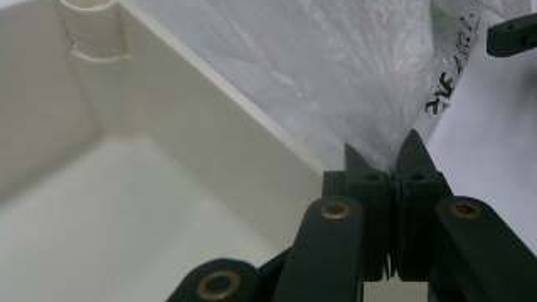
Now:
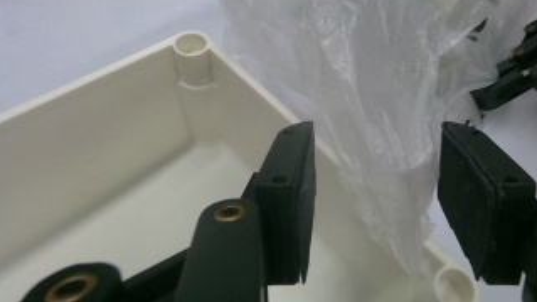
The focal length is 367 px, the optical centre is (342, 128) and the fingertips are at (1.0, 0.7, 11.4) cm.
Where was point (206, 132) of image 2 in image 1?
[118, 121]
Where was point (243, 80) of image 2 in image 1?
[171, 49]
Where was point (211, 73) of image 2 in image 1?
[122, 39]
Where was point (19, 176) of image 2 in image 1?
out of view
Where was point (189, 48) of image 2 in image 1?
[84, 0]
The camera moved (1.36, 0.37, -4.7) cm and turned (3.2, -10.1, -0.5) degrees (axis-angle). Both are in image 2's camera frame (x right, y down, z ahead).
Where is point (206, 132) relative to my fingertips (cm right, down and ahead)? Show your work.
In image 1: (118, 121)
Lens distortion: small
Without the rotation = (118, 121) rotated by (-3.2, 10.1, 0.5) degrees = (199, 140)
Disparity in y = 140 - 132 = 8 px, too small to triangulate
Depth by eye ≈ 23.9 cm
Right of the camera = (x - centre x) × depth / focal length = (206 - 342) × 23.9 / 367 = -8.9 cm
Down from the camera = (y - centre y) × depth / focal length = (132 - 128) × 23.9 / 367 = 0.3 cm
From the fingertips = (right, down, depth) - fingertips = (-8.9, 0.3, 23.9) - (1.0, 0.7, 11.4) = (-9.9, -0.4, 12.5) cm
Is that point where the fingertips would close? no
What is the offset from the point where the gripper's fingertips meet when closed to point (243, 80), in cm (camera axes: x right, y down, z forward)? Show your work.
In image 1: (171, 49)
Lens distortion: small
Without the rotation = (171, 49) rotated by (-3.2, 10.1, 0.5) degrees = (246, 73)
Disparity in y = 73 - 80 = -7 px, too small to triangulate
Depth by eye ≈ 18.7 cm
Right of the camera = (x - centre x) × depth / focal length = (243 - 342) × 18.7 / 367 = -5.0 cm
Down from the camera = (y - centre y) × depth / focal length = (80 - 128) × 18.7 / 367 = -2.4 cm
From the fingertips = (right, down, depth) - fingertips = (-5.0, -2.4, 18.7) - (1.0, 0.7, 11.4) = (-6.0, -3.1, 7.3) cm
Is that point where the fingertips would close? no
